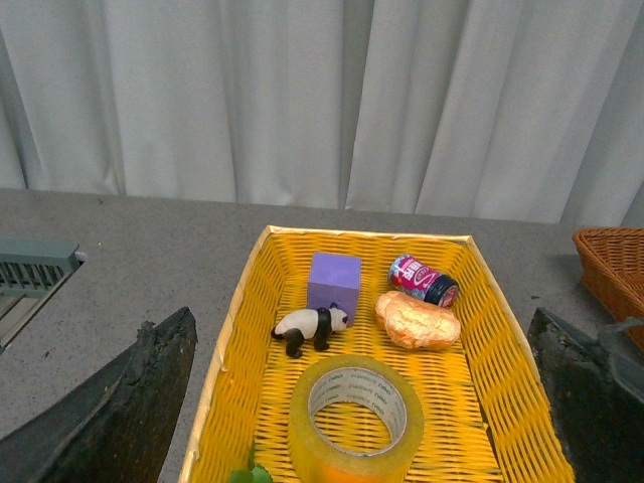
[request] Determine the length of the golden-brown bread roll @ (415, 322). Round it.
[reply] approx. 4 inches
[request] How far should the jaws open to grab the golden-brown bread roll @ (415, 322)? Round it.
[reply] approx. 2 inches
